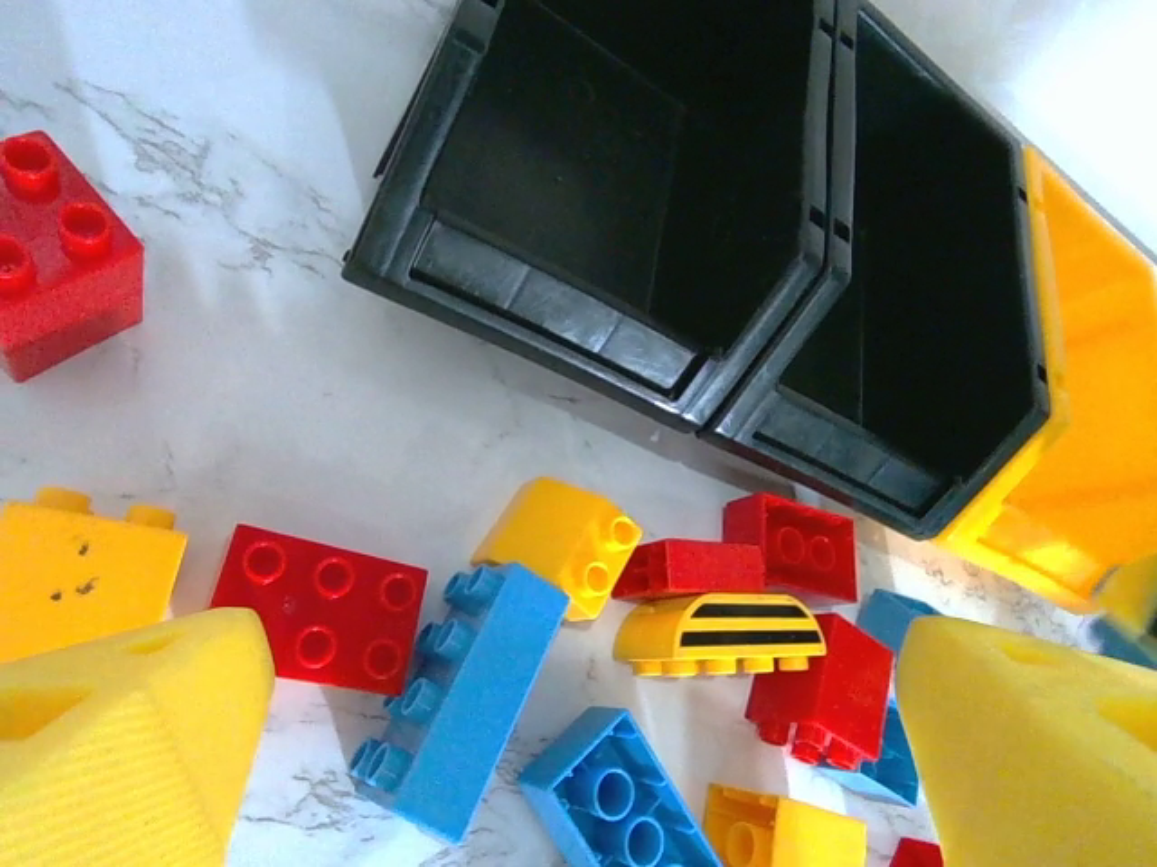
<question>Wedging a spacer between the striped yellow lego at (720, 633) and the flat red lego at (322, 607), should it be placed just right or left of the flat red lego at (322, 607) in the image?</question>
<answer>right</answer>
<question>A crop window starts centred on the image; to bring it closer to the flat red lego at (322, 607), should it slide left or right?</question>
<answer>left</answer>
<question>If this photo were printed on thin paper and held up to a light, would the striped yellow lego at (720, 633) look to the right or left of the long blue lego at (461, 696) when seen from the front?</question>
<answer>right</answer>
